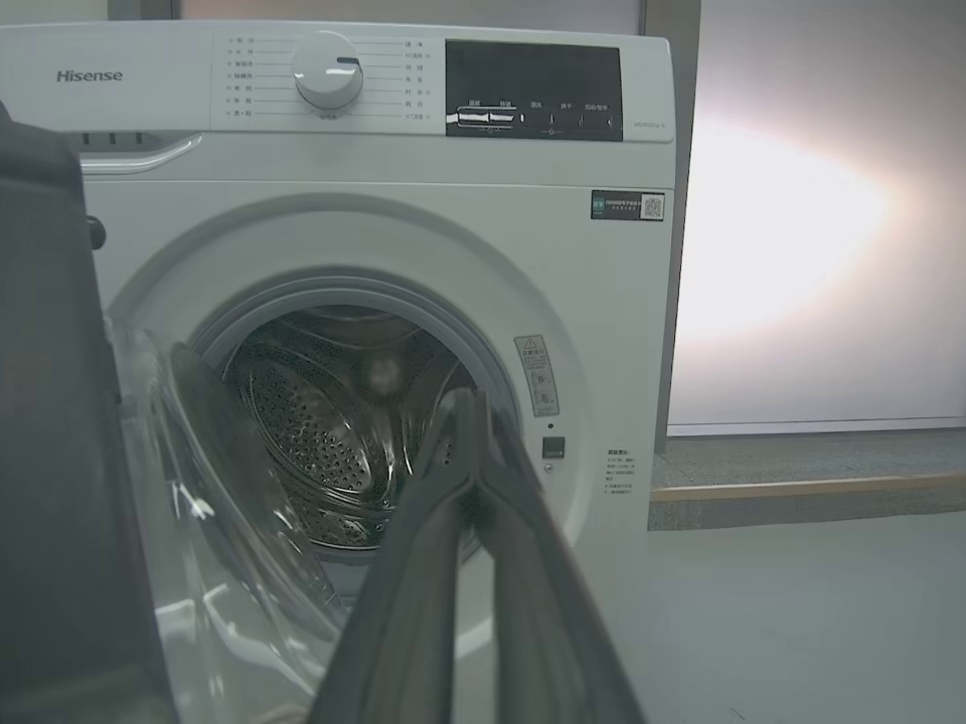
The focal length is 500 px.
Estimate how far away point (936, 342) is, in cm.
134.2
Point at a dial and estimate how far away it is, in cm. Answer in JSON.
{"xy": [323, 61], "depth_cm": 38.8}
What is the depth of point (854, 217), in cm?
125.0
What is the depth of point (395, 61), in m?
0.41
